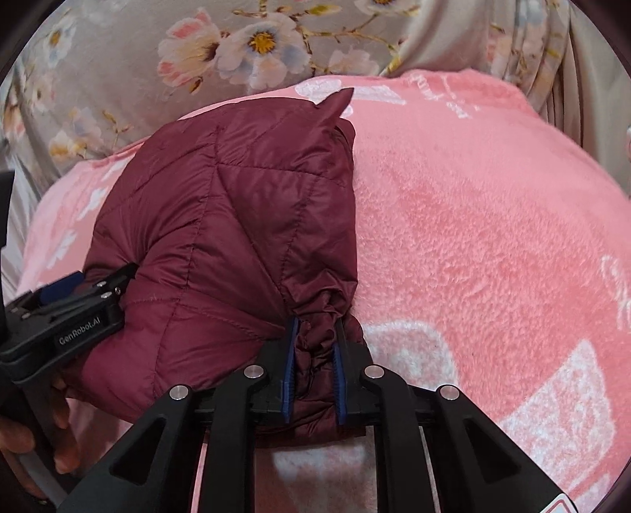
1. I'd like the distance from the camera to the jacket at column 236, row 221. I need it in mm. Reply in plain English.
Roughly 113 millimetres from the viewpoint.
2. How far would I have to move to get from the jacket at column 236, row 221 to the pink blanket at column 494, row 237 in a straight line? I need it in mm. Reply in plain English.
Around 170 millimetres.
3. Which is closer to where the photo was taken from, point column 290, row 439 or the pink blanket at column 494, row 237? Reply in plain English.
Point column 290, row 439 is closest.
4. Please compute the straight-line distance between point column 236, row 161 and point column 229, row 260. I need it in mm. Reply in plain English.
The distance is about 56 millimetres.
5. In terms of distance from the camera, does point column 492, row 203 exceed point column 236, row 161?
Yes.
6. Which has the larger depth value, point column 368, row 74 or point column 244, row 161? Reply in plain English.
It would be point column 368, row 74.
